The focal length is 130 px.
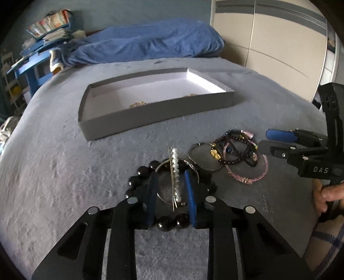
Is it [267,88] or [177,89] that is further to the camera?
[267,88]

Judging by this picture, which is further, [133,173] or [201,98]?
[201,98]

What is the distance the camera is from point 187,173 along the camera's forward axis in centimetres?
11.2

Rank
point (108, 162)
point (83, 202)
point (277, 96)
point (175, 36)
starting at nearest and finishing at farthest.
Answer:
point (83, 202) < point (108, 162) < point (277, 96) < point (175, 36)

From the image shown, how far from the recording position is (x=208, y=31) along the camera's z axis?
77.1cm

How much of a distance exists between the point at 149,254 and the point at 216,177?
10.4 cm

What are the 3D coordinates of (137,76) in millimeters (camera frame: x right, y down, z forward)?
(-90, -174, 310)

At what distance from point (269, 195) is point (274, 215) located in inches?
1.03

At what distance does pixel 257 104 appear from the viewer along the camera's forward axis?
0.29 meters

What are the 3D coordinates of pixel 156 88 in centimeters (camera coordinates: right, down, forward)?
(-3.8, -13.3, 30.9)

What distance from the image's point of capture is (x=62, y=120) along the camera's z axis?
211 millimetres

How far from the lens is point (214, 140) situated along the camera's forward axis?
0.608ft

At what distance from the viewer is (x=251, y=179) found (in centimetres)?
12.8

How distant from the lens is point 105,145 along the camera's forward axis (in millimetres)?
168

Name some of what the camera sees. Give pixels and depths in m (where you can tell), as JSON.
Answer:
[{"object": "black bead bracelet", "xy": [138, 179]}, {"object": "grey bedspread", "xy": [53, 172]}, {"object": "grey tray", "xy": [151, 116], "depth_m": 0.193}]

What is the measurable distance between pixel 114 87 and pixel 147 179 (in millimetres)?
272

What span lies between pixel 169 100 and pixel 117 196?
0.14 metres

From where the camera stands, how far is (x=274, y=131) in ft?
0.56
